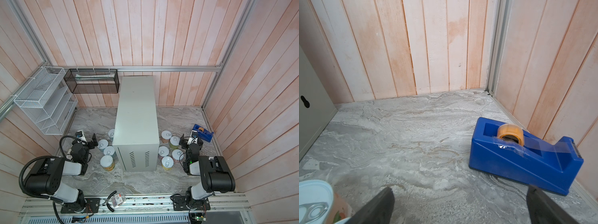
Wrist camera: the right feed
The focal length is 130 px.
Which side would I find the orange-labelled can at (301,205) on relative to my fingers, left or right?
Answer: Left.
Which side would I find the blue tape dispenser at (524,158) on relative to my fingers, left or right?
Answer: Right.
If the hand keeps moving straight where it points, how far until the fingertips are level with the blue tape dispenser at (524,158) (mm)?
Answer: 82 mm.
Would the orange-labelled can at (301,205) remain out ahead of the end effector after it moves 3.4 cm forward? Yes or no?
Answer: No.
